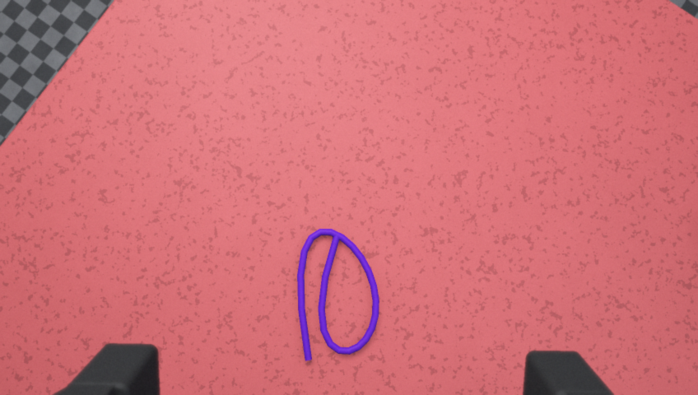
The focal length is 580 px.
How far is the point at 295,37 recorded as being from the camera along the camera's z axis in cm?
37.9

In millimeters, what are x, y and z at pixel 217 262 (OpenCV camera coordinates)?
(-82, 41, 362)

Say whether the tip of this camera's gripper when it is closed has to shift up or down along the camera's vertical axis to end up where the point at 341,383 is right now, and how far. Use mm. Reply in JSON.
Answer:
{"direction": "down", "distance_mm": 80}

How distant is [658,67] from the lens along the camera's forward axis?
1.249 ft

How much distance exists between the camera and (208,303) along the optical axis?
0.360 m

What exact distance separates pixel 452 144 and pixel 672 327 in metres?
0.179

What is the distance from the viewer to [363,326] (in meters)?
0.360

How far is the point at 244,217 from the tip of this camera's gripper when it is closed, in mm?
275

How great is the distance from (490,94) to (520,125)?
0.092ft

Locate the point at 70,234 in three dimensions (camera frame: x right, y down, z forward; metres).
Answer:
(-0.175, 0.023, 0.363)

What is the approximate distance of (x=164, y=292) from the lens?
1.181 ft

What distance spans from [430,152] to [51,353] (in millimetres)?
267

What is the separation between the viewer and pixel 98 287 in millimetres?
360

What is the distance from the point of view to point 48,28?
123.8 cm

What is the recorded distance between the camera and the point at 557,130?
0.375 metres

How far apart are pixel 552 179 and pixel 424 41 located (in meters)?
0.122

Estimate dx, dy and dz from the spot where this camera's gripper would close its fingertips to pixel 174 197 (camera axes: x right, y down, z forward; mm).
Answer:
(-109, -34, 267)

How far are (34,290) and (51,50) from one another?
41.17 inches

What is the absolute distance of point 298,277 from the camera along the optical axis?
0.358m

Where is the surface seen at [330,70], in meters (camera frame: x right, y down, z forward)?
(-0.012, -0.083, 0.377)

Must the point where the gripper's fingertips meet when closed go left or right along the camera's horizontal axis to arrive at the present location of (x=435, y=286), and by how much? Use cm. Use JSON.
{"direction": "right", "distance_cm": 5.5}

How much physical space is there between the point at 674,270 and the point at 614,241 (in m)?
0.042

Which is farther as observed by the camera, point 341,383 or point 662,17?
point 662,17
